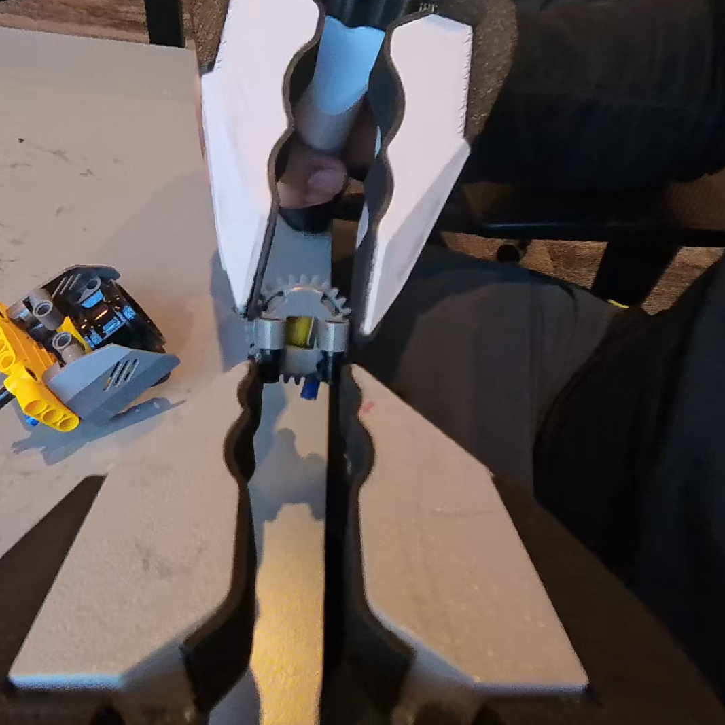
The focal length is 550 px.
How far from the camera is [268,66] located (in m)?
0.15

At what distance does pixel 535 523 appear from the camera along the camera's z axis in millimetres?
86

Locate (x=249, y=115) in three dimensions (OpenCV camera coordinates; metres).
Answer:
(-0.031, -0.062, 0.146)

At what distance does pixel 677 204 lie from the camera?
42.0 cm

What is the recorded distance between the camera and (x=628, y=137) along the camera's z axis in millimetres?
347

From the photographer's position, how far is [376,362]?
0.33 meters

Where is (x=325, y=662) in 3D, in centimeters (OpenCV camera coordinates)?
(-1.3, 9.4, 15.9)

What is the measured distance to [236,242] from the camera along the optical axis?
0.14 meters

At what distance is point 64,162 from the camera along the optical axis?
0.947ft

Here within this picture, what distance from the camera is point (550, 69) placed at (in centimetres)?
32.0

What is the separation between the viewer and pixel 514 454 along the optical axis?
310 mm

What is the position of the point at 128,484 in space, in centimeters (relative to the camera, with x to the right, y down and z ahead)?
(-4.0, 2.1, 8.6)
